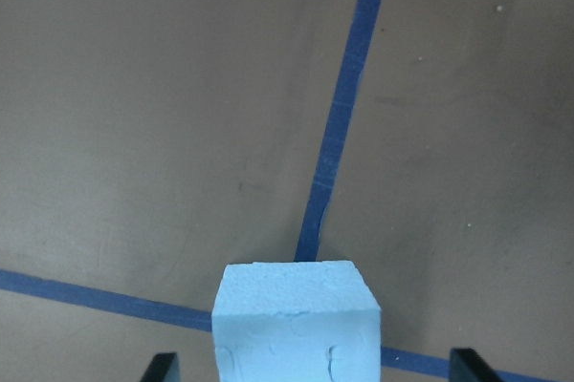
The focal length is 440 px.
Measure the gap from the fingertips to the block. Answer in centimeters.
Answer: 1.9 cm
